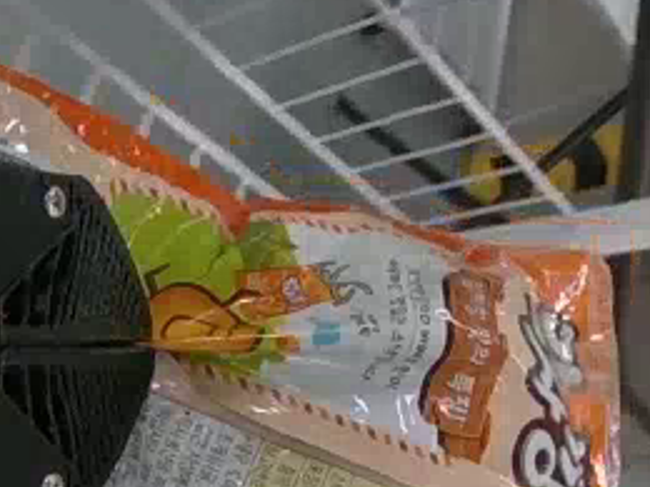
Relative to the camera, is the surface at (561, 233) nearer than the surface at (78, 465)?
Nope
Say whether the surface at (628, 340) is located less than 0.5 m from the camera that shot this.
Nope
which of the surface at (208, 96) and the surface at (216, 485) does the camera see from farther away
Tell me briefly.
The surface at (208, 96) lies farther out.
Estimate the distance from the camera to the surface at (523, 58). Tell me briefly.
Roughly 2.341 m from the viewpoint.
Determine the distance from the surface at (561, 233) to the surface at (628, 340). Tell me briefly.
They're about 0.734 m apart.
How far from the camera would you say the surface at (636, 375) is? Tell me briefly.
I'd say 1.095 m.
